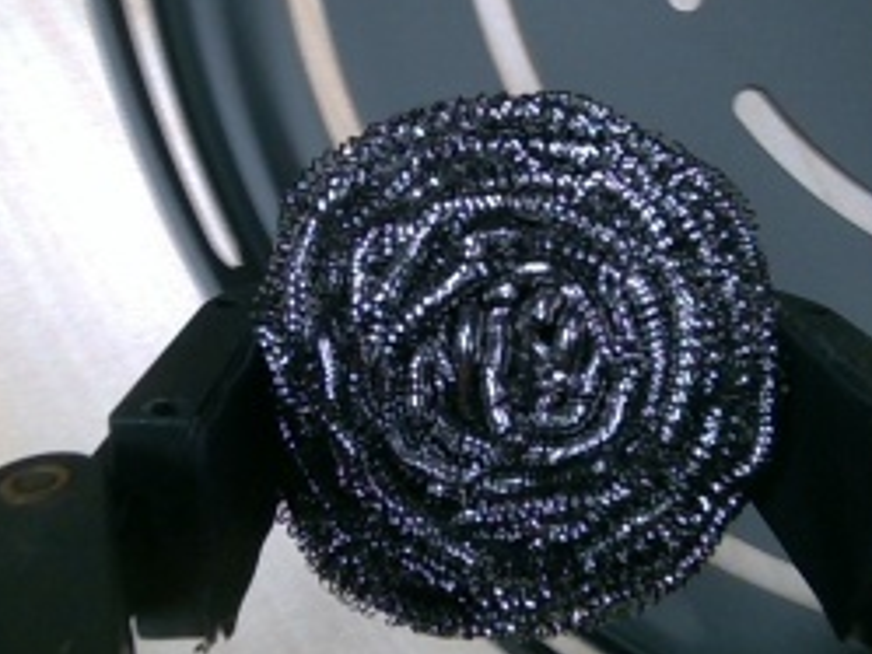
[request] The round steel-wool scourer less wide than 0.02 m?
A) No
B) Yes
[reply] A
